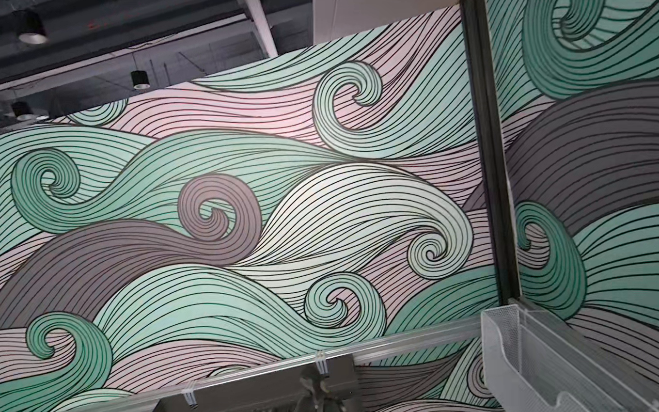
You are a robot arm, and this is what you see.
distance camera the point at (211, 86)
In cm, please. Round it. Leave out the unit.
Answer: 60
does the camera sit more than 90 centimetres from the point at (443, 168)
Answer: No
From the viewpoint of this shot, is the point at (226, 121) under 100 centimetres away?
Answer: Yes
